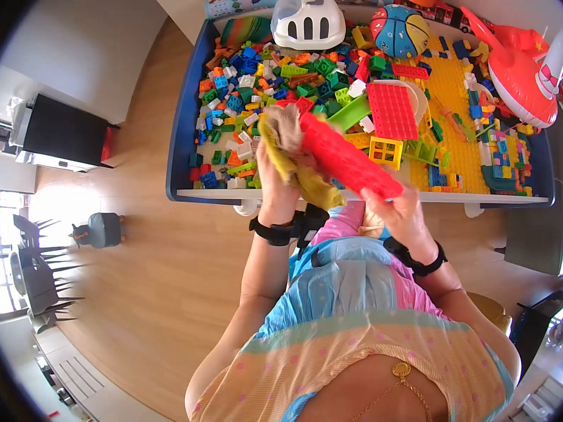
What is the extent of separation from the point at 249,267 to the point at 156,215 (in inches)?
51.24

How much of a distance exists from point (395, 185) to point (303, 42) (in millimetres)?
409

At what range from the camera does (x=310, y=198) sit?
31.2 cm

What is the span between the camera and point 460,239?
88.7 centimetres

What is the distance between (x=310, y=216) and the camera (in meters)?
0.327

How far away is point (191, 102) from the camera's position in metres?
0.449

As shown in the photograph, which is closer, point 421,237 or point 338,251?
point 421,237

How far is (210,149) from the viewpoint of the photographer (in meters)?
0.495

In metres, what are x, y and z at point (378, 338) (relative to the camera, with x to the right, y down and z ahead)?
(0.091, 0.125, 0.168)

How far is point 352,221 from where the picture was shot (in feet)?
1.753

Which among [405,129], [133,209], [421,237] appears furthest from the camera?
[133,209]

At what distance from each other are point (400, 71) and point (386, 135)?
0.208 metres

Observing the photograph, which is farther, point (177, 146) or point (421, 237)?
point (177, 146)

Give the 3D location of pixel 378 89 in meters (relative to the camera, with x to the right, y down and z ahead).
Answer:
(0.194, -0.248, 0.357)

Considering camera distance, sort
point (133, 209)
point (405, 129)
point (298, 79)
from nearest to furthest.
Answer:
point (405, 129), point (298, 79), point (133, 209)

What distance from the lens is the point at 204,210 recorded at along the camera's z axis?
1.348m

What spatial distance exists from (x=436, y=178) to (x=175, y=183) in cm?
56.6

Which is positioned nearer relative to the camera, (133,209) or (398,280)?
(398,280)

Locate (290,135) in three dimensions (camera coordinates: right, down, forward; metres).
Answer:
(0.009, -0.080, 0.221)

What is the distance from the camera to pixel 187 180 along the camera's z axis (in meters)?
0.484

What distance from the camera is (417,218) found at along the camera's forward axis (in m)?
0.220

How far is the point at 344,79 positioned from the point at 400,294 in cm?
41.5

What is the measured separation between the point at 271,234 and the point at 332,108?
0.283 meters
